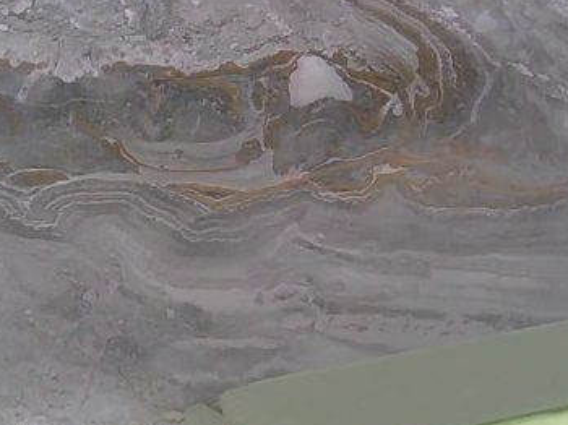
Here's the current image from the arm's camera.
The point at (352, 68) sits 8.6 inches from the camera.
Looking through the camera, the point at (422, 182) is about 8.5 inches away.
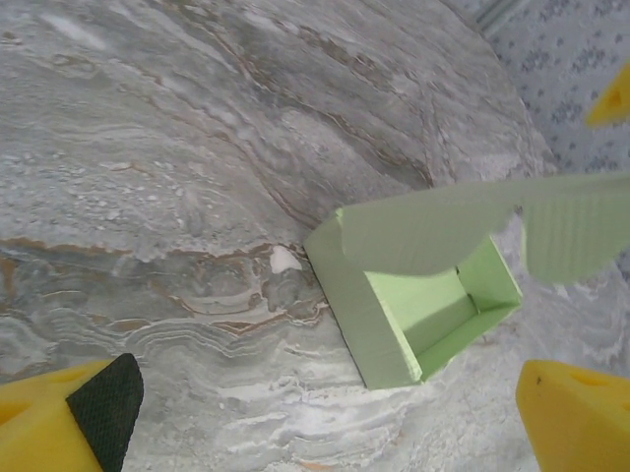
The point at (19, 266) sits 6.3 inches from the camera.
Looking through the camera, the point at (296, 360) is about 8.5 inches away.
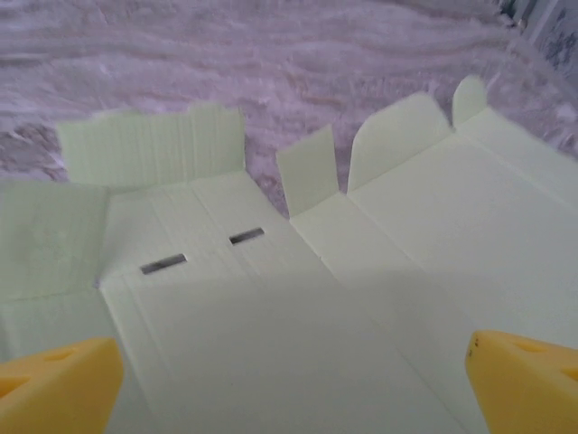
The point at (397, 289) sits 7.1 inches from the camera.
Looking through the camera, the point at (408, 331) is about 6.6 inches away.
